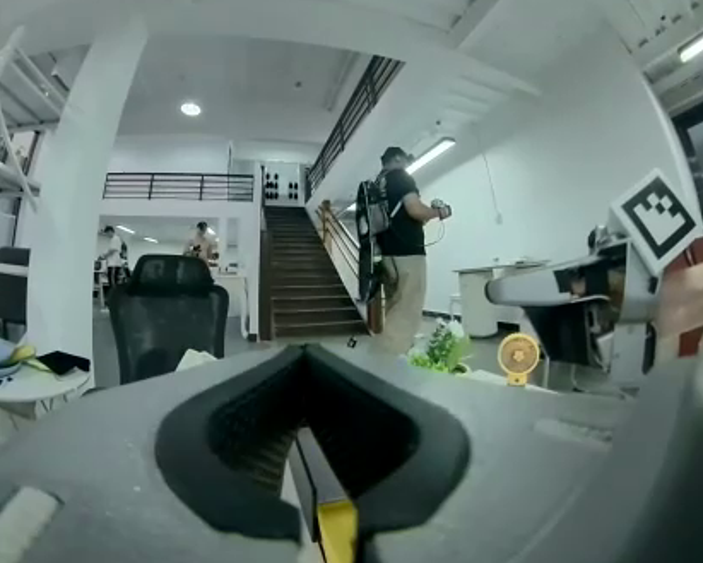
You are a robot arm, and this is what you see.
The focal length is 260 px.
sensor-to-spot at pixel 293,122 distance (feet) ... 20
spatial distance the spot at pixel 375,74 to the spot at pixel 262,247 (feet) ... 9
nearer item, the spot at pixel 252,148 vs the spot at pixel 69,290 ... spot at pixel 69,290
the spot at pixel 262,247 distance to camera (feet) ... 9
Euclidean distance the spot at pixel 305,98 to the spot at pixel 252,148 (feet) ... 8
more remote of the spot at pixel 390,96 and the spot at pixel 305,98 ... spot at pixel 305,98
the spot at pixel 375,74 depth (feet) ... 9
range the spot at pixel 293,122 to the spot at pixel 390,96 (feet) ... 16
